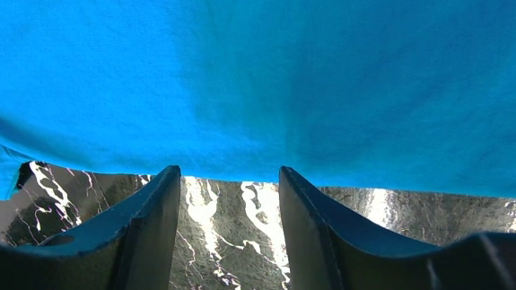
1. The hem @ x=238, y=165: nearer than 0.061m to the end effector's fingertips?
Yes.
